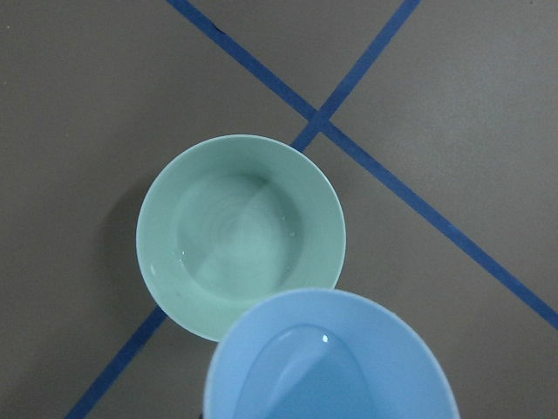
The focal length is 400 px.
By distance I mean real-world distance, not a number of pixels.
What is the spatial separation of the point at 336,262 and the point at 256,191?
73mm

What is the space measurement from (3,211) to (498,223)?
1.120 ft

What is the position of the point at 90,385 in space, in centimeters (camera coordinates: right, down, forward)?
(-12.1, 11.3, 25.6)

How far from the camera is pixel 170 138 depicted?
0.272 metres

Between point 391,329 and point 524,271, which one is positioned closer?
point 391,329

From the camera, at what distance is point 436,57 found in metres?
0.301

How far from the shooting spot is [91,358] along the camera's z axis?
25.7 cm

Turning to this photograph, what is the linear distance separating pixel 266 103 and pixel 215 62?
0.146ft

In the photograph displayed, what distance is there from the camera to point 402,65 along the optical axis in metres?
0.297

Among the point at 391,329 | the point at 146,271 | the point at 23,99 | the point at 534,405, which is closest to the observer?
the point at 391,329

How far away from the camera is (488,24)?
308 millimetres

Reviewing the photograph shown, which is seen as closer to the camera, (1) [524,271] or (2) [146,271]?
(2) [146,271]

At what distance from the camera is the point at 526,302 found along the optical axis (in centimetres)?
29.9

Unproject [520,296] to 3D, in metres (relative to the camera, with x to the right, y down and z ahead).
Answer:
(0.179, 0.066, 0.298)

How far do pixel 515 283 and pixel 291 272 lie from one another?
6.70 inches

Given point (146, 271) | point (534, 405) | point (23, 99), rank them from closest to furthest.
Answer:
point (146, 271) → point (23, 99) → point (534, 405)

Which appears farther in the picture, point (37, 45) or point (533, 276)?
point (533, 276)

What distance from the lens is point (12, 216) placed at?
25.6cm

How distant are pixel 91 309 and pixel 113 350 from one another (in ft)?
0.099

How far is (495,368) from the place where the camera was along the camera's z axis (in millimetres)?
293

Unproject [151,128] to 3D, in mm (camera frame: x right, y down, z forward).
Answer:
(-86, -53, 270)

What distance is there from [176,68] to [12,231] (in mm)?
150

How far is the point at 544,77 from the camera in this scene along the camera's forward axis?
1.021ft
